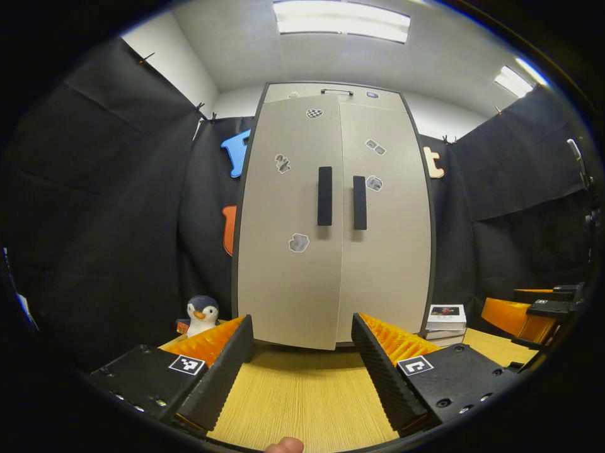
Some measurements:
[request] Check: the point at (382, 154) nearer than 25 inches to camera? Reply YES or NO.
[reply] YES
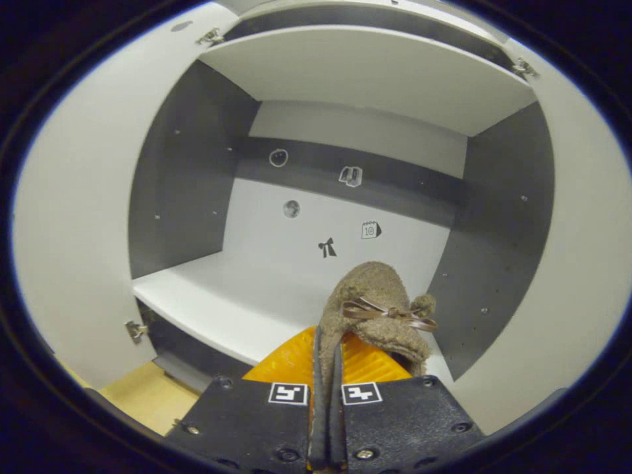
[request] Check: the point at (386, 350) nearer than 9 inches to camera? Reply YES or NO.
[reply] YES
